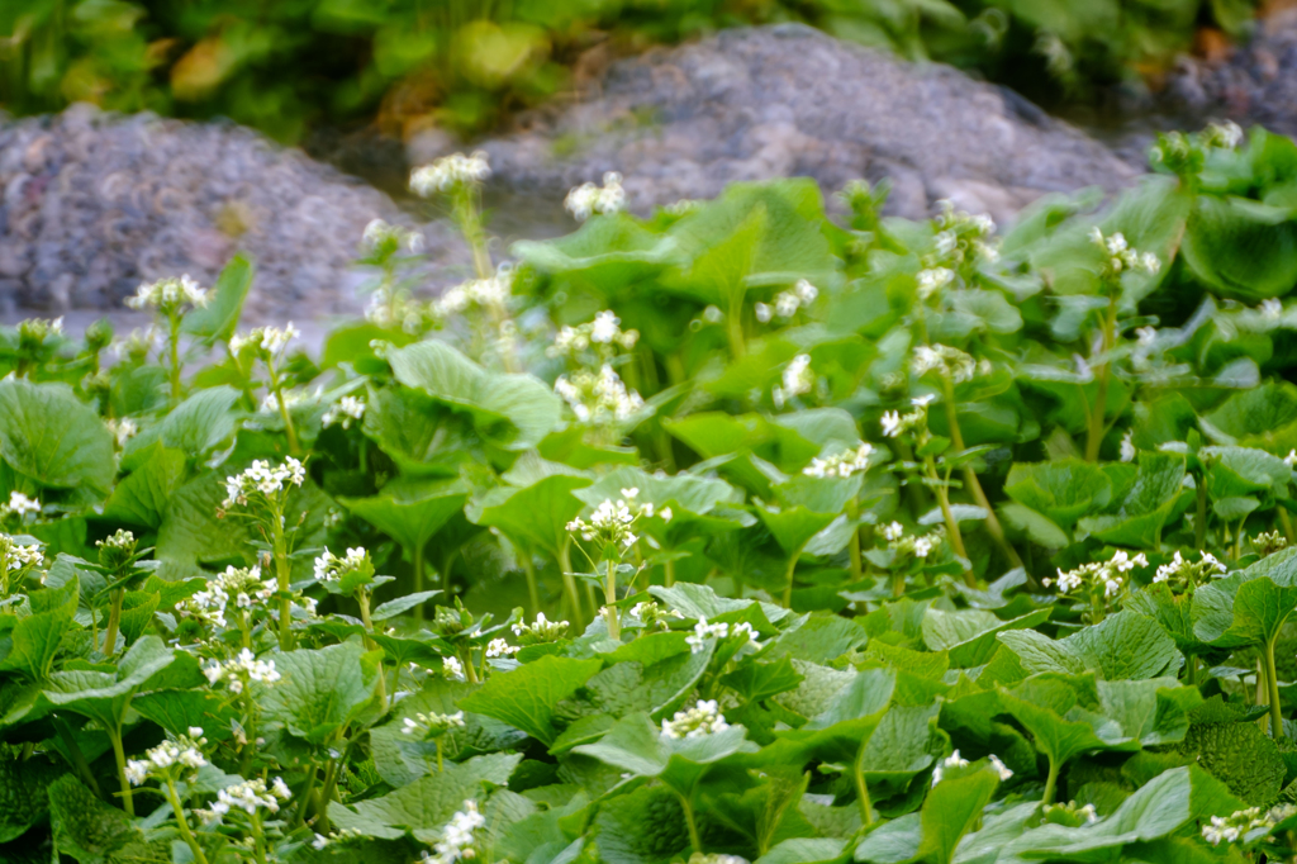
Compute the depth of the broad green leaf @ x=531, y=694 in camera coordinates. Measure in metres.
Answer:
It's 1.128 metres away.
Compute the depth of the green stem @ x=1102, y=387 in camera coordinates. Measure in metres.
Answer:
It's 1.658 metres away.
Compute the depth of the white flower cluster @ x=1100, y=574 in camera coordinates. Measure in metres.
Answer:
It's 1.296 metres away.
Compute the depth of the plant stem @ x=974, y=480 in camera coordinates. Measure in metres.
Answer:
It's 1.606 metres away.
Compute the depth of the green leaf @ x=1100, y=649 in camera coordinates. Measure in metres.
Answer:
It's 1.196 metres away.
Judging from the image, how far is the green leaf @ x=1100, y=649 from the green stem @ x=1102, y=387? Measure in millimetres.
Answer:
It's about 510 millimetres.
